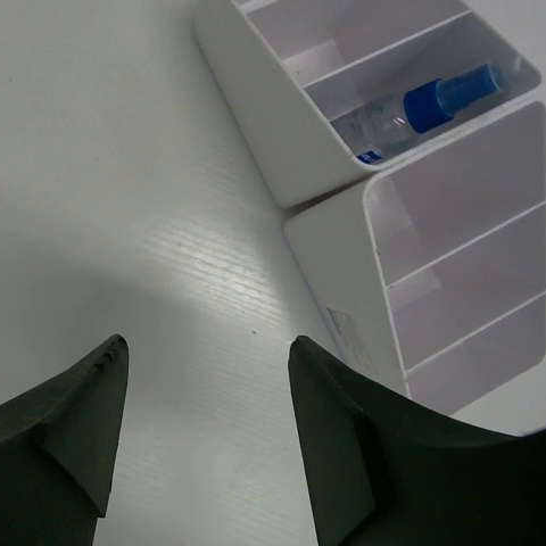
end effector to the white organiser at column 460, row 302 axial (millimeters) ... 96
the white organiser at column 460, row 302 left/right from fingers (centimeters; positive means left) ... -16.2
